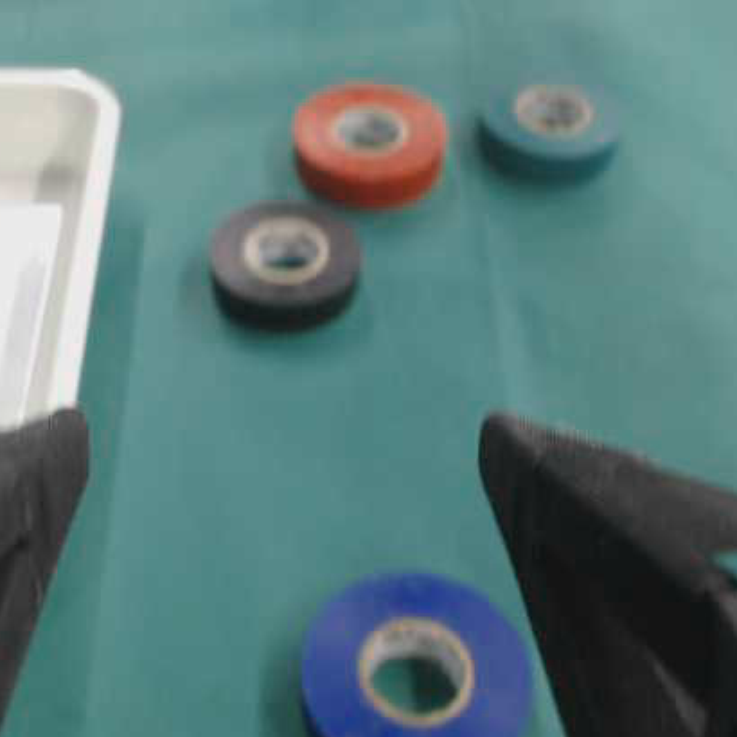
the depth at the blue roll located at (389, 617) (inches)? 15.2 inches
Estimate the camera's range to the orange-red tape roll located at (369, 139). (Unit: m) 0.559 metres
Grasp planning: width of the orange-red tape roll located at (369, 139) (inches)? 2.8 inches
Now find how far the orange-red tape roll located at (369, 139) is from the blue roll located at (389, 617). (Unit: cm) 26.4 centimetres
